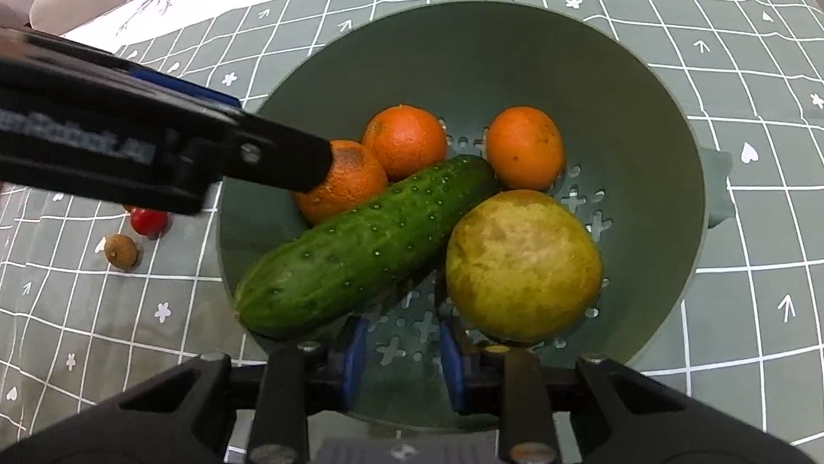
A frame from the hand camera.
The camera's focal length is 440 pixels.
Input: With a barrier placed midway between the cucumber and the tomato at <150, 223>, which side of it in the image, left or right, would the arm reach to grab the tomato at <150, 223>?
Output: left
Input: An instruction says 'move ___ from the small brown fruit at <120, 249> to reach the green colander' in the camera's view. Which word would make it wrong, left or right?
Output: left
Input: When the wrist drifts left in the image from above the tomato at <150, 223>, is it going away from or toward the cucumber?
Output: away from
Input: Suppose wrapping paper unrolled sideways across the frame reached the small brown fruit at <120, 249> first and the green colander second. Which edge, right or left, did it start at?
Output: left
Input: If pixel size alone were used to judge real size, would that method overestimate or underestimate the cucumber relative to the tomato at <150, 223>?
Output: overestimate
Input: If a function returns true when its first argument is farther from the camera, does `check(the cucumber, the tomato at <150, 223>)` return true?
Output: no
